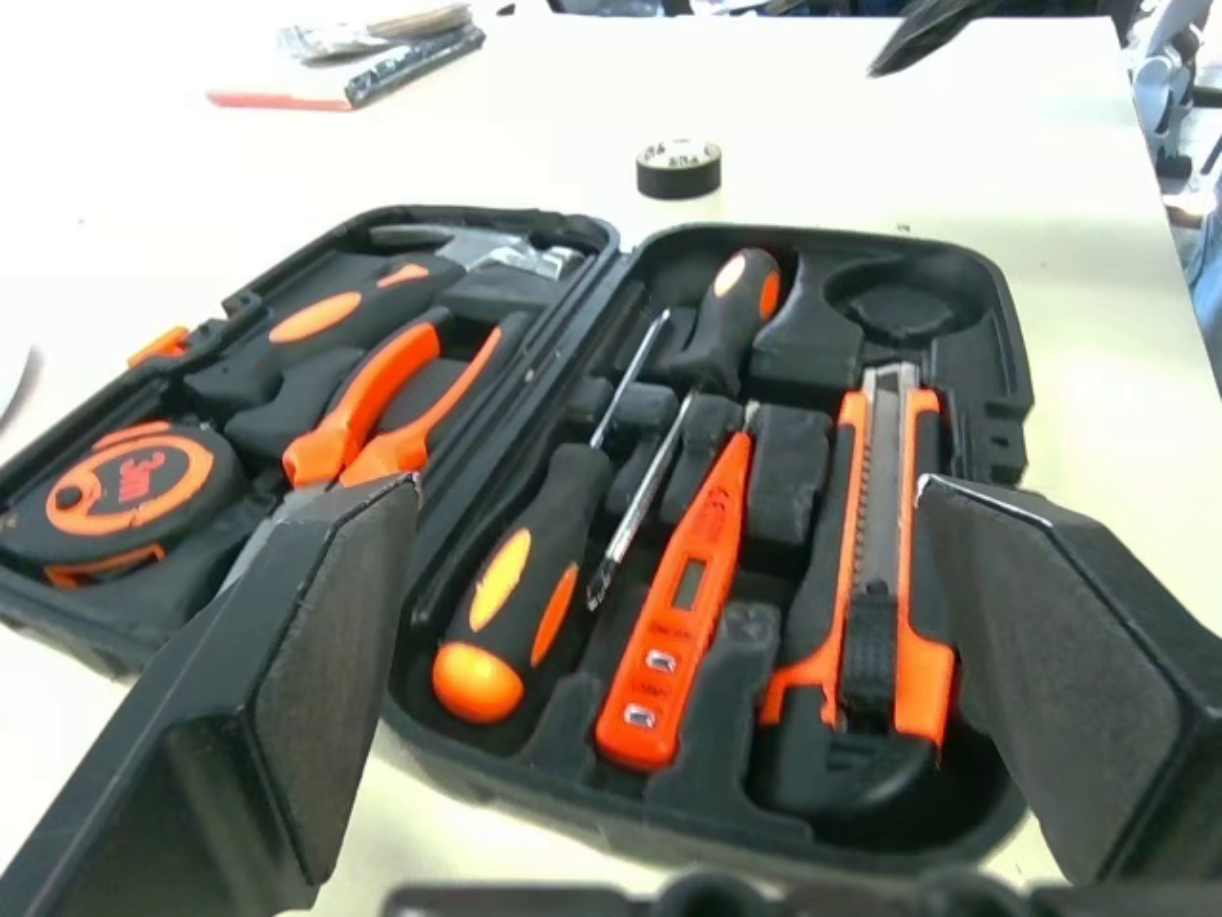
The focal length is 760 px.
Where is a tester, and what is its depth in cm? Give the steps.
Location: (686, 593)
Edges: (657, 572), (726, 598)
Apparent size = √((726 − 657)² + (598 − 572)²) = 74 px
Real size ≈ 1.8 cm
Distance from the camera = focal length × real size / apparent size = 760 × 1.8 / 74 = 18.5 cm
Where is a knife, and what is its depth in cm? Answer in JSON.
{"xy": [875, 574], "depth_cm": 18.4}
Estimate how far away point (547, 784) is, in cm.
14.7
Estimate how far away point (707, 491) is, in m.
0.211
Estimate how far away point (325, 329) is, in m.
0.287
